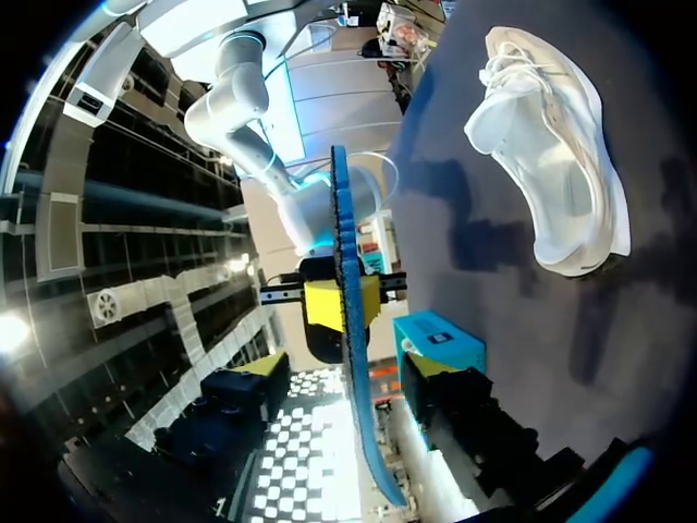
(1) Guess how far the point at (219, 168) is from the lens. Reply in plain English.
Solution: Relative to the camera, the point at (219, 168) sits at a depth of 5121mm.
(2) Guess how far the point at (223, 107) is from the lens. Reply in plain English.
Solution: Relative to the camera, the point at (223, 107) sits at a depth of 323mm.
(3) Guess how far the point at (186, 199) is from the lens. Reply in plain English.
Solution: Relative to the camera, the point at (186, 199) sits at a depth of 3953mm.
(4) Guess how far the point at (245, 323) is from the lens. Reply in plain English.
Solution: Relative to the camera, the point at (245, 323) sits at a depth of 5507mm.
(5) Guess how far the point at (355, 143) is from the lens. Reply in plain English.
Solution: Relative to the camera, the point at (355, 143) sits at a depth of 2062mm.
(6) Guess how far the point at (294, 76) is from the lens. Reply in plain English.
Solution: Relative to the camera, the point at (294, 76) sits at a depth of 1889mm.
